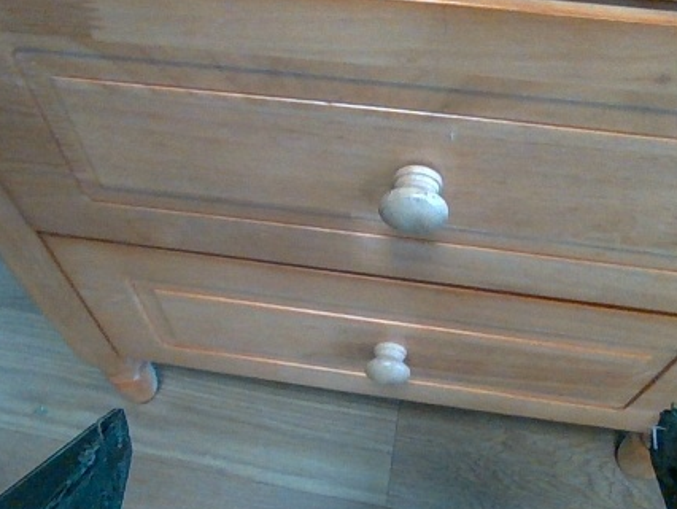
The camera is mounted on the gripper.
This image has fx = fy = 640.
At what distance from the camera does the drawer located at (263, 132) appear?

approx. 23.2 cm

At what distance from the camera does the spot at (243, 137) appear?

approx. 23.5 cm

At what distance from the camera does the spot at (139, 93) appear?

approx. 22.5 cm

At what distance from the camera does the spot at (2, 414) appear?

approx. 51.9 cm

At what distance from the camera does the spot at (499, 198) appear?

approx. 23.9 cm

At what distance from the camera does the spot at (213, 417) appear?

approx. 52.0 cm

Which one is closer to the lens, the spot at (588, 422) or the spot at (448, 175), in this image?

the spot at (448, 175)

